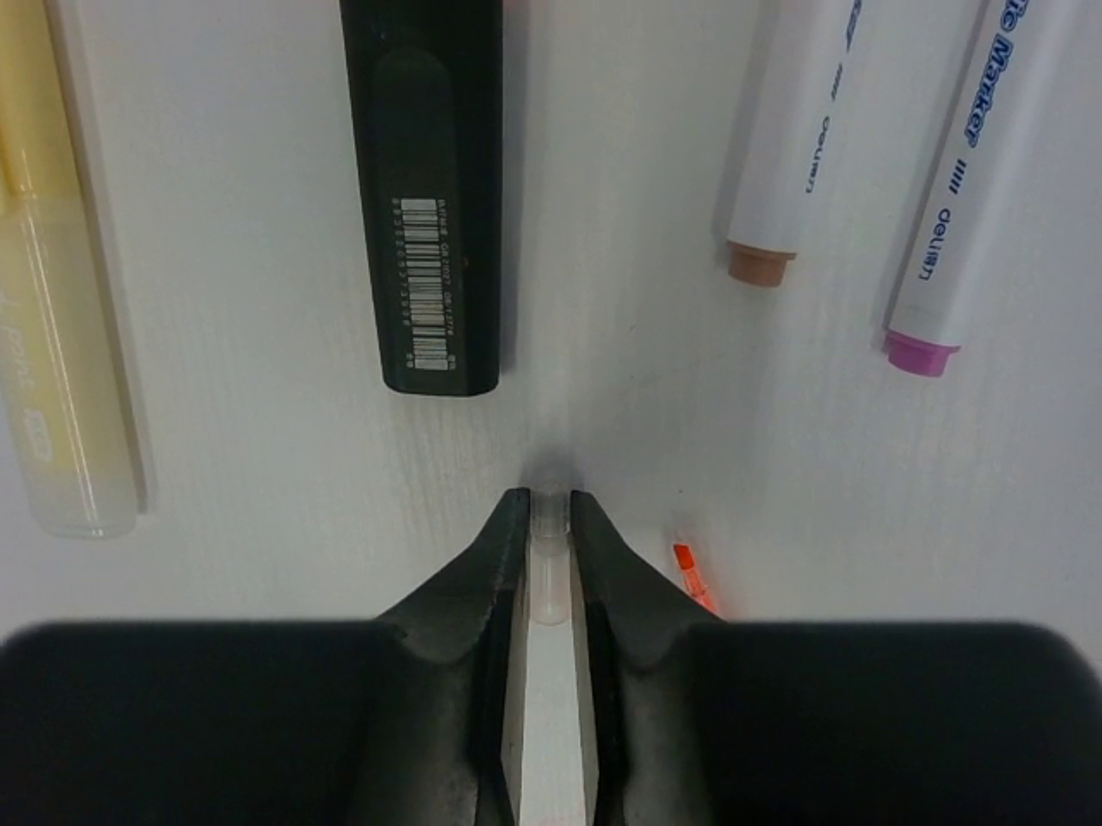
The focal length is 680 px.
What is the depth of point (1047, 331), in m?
0.126
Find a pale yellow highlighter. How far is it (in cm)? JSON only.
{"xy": [61, 310], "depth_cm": 14.0}
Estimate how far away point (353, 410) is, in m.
0.149
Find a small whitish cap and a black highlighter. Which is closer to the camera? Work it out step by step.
Small whitish cap: pixel (548, 577), depth ≈ 15.8 cm
Black highlighter: pixel (433, 191), depth ≈ 11.9 cm
Comparison: 11.9 < 15.8
Closer to the camera: black highlighter
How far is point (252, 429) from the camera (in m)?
0.154
